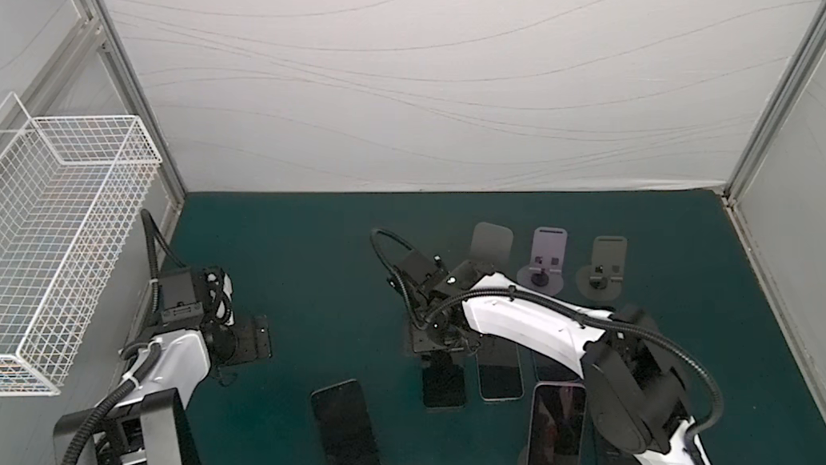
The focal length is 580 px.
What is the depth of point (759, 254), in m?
1.21
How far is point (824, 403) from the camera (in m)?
1.00
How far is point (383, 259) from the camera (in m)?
0.81
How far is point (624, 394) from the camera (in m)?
0.57
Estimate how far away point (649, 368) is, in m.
0.62
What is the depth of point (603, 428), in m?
0.60
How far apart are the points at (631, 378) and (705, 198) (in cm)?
79.7
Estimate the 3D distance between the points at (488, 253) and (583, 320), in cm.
42.4
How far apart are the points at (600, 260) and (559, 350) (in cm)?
44.8
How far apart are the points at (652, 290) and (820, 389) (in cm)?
32.1
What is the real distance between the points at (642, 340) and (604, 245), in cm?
45.4
